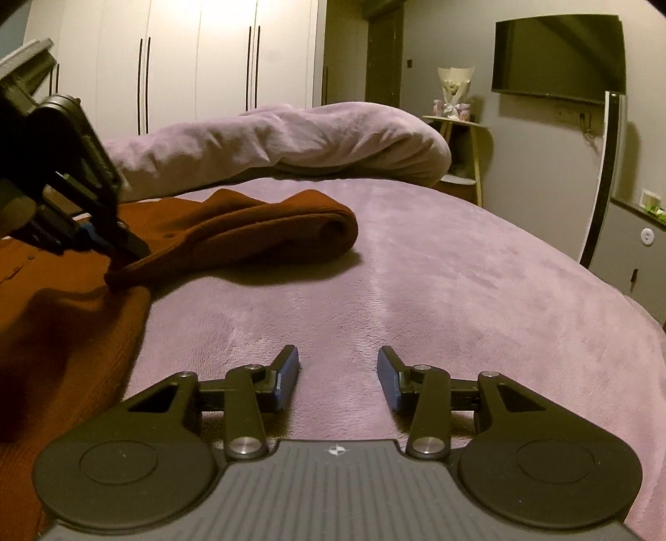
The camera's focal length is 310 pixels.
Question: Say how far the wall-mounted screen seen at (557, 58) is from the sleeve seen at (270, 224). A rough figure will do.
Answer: 68 inches

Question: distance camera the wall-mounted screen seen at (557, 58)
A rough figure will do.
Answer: 37 inches

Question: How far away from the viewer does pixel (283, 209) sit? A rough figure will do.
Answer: 8 inches

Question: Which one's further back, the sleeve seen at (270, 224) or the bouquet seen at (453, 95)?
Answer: the bouquet

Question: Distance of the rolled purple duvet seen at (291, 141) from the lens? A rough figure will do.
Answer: 21 inches

